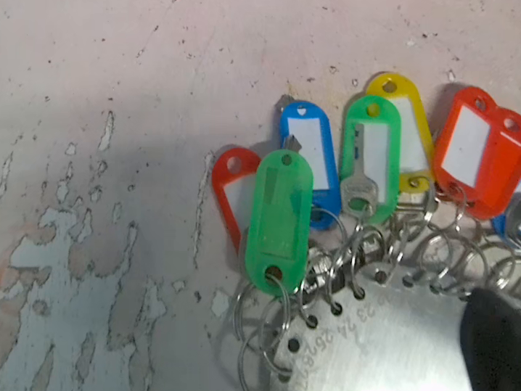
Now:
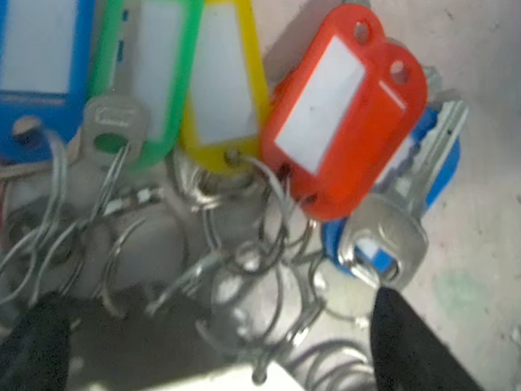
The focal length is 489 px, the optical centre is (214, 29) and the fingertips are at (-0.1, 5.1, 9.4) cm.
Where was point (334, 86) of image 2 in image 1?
[472, 136]
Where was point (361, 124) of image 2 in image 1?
[495, 157]
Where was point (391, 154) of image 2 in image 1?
out of view
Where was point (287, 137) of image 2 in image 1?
[449, 165]
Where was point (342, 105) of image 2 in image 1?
[480, 146]
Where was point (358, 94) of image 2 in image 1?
[489, 140]
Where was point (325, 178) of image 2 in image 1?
[481, 189]
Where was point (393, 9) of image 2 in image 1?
[508, 91]
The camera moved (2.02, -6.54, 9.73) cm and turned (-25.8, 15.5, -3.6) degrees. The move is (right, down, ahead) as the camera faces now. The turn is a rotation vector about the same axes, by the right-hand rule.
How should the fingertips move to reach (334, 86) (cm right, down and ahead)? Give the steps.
In image 1: (472, 136)
Lens distortion: small
Without the rotation = (472, 136) rotated by (25.8, -15.5, 3.6) degrees = (319, -78)
Shift in y = -78 − 86 = -164 px
Pixels from centre = -78 − 29 = -107 px
Depth = (focal length × move down − pixels from centre × move ahead) ÷ shift = (489 × (-6.54) − (-107) × 9.73) ÷ (-164) = (-3198.06 − (-1041.11)) ÷ (-164) = -2156.95 ÷ (-164) = 13.2 cm
Right of the camera = (x − centre x) × depth ÷ focal length = (334 − 214) × 13.2 ÷ 489 = 3.2 cm
Down from the camera = (y − centre y) × depth ÷ focal length = (86 − 29) × 13.2 ÷ 489 = 1.5 cm
From the fingertips = (right, down, depth) − fingertips = (3.2, 1.5, 13.2) − (-0.1, 5.1, 9.4) = (3.3, -3.6, 3.8) cm
Is that point where the fingertips would close? no
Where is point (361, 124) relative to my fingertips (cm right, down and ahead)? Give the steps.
In image 1: (495, 157)
Lens distortion: small
Without the rotation = (495, 157) rotated by (25.8, -15.5, 3.6) degrees = (334, -58)
Shift in y = -58 − 124 = -182 px
Pixels from centre = -58 − 29 = -87 px
Depth = (focal length × move down − pixels from centre × move ahead) ÷ shift = (489 × (-6.54) − (-87) × 9.73) ÷ (-182) = (-3198.06 − (-846.51)) ÷ (-182) = -2351.55 ÷ (-182) = 12.9 cm
Right of the camera ≈ 3.9 cm
Down from the camera ≈ 2.3 cm
From the fingertips = (right, down, depth) − fingertips = (3.9, 2.3, 12.9) − (-0.1, 5.1, 9.4) = (4.0, -2.8, 3.5) cm
Is that point where the fingertips would close? no
